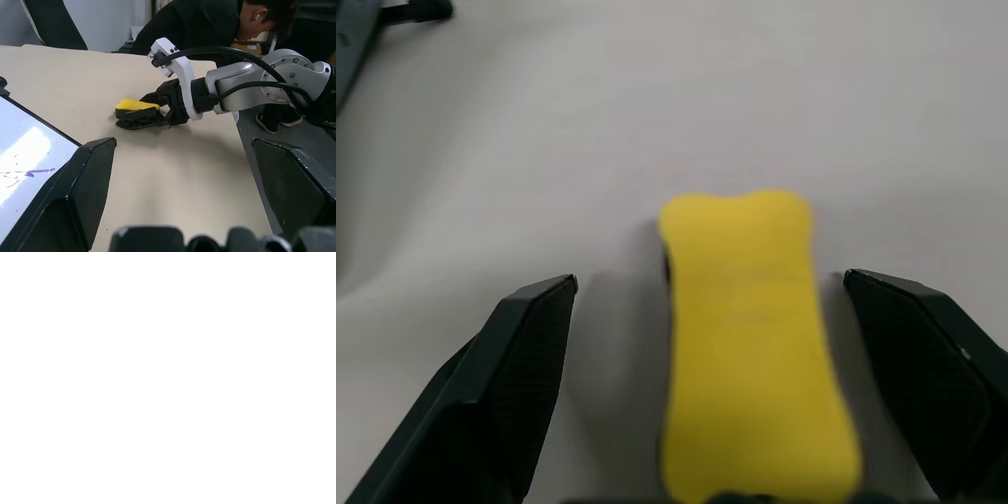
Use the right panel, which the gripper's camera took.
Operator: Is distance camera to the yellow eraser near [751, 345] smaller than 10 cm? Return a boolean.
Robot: True
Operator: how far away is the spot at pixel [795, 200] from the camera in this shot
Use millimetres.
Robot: Estimated at 109 mm.
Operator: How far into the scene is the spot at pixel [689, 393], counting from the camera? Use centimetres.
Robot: Around 7.9 cm.
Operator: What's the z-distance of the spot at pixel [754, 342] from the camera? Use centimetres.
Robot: 8.4 cm from the camera.
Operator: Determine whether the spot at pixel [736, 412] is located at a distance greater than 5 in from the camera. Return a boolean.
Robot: False
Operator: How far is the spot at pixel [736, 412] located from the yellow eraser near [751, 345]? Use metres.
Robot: That's roughly 0.014 m.
